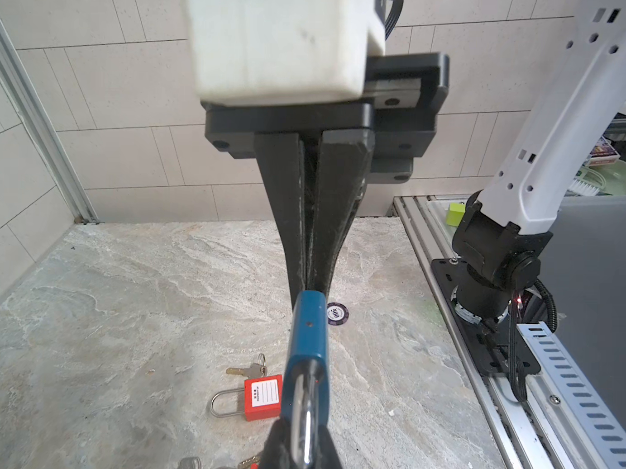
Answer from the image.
The camera depth at the surface at (x=172, y=95) is 0.584m.
Relative to the camera, the surface at (x=295, y=140) sits at a depth of 0.123m.
The z-distance from the camera to the surface at (x=504, y=225) is 0.345m.
The vector from the surface at (x=295, y=140) to the surface at (x=429, y=270) has a length of 0.458m.
The distance from the camera to the surface at (x=429, y=270) is 0.523m.
In this image, the depth of the surface at (x=452, y=444) is roughly 0.316m.
Between the surface at (x=359, y=150) and the surface at (x=461, y=346), the one more in the foreground is the surface at (x=359, y=150).
